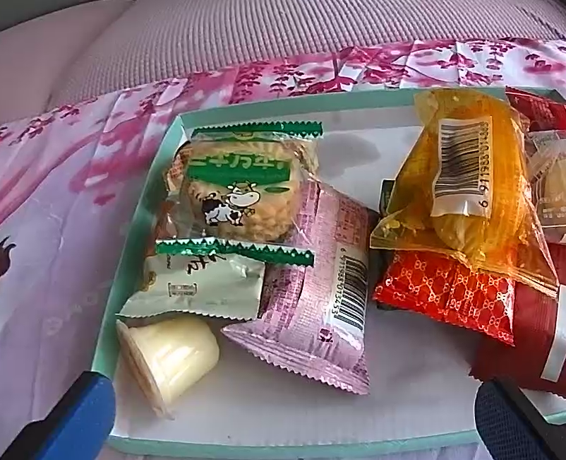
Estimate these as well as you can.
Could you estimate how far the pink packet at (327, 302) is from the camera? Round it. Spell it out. seventeen centimetres
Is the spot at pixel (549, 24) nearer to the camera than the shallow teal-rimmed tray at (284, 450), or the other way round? the shallow teal-rimmed tray at (284, 450)
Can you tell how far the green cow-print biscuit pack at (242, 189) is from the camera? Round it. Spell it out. eighteen centimetres
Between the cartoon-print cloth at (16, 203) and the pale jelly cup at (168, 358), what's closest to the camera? the pale jelly cup
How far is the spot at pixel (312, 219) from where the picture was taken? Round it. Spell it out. twenty centimetres
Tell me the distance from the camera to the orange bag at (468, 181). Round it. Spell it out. fifteen centimetres
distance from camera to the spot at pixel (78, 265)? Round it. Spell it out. twenty-six centimetres
